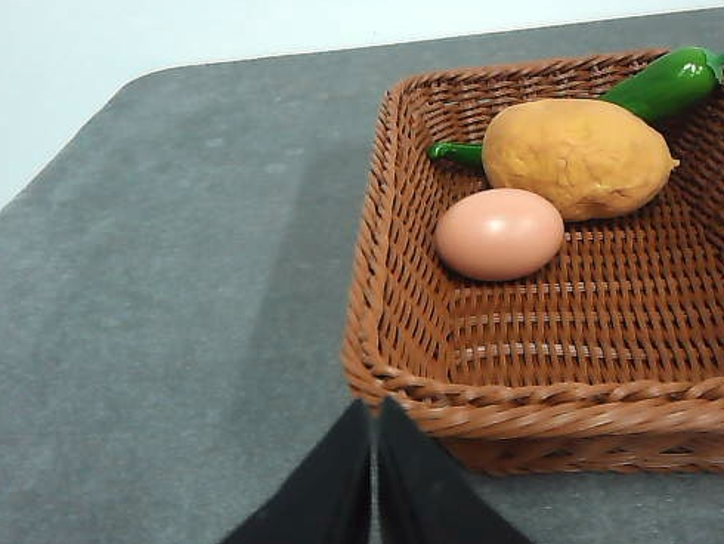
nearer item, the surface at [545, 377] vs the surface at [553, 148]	the surface at [545, 377]
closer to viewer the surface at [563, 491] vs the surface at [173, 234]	the surface at [563, 491]
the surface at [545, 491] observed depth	240mm
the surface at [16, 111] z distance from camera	742mm
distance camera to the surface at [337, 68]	675mm
